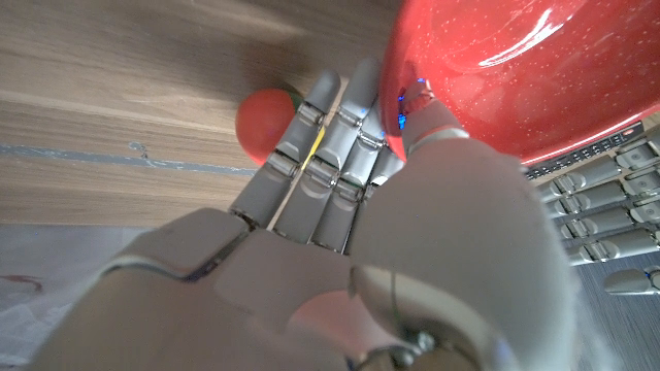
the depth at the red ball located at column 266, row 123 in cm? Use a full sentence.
The range from the camera to the red ball located at column 266, row 123 is 15.0 cm.

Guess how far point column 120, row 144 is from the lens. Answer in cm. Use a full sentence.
Along the camera's viewing axis, point column 120, row 144 is 22.1 cm out.

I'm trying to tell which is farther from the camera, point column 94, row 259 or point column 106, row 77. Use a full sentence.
When point column 94, row 259 and point column 106, row 77 are compared by camera distance, the farther is point column 94, row 259.

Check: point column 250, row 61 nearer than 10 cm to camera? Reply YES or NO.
NO

